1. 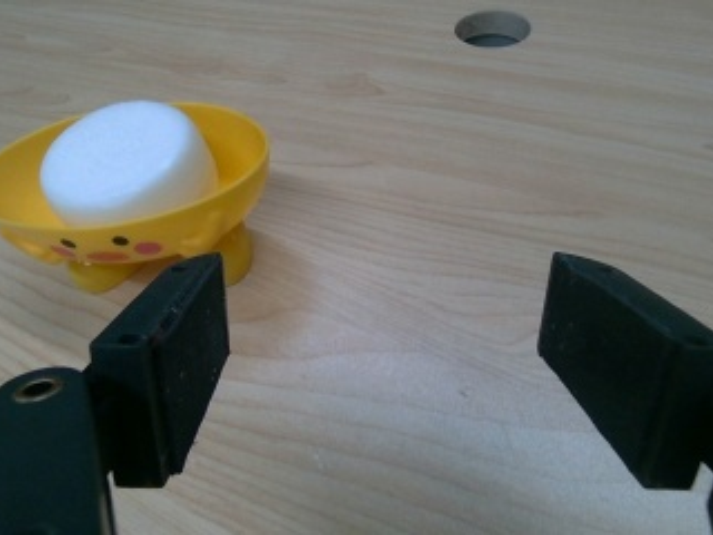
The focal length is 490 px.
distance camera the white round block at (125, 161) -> 7.1 inches.
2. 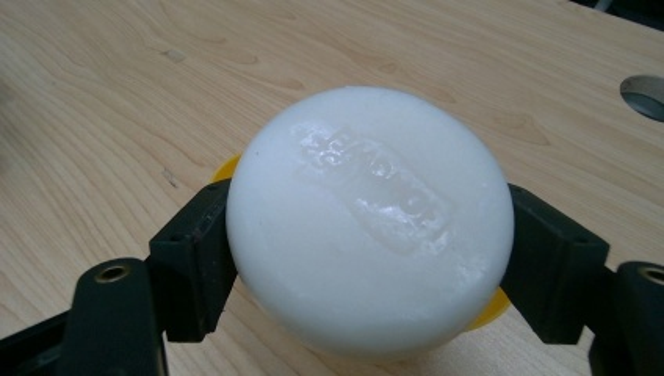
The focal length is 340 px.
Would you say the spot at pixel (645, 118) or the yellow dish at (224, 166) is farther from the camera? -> The spot at pixel (645, 118).
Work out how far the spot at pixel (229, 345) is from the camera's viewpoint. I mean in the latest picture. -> 6.4 inches.
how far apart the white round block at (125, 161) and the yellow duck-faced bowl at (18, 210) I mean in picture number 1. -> 2.5 inches.
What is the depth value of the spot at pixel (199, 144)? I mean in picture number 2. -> 9.0 inches.
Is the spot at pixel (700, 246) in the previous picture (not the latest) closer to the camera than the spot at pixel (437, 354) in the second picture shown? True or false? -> False.
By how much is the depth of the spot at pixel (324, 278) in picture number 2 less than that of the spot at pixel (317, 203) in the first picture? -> 7.1 inches.
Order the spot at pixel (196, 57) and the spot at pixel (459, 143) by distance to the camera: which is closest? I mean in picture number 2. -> The spot at pixel (459, 143).
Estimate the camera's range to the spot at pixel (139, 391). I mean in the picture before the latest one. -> 2.6 inches.
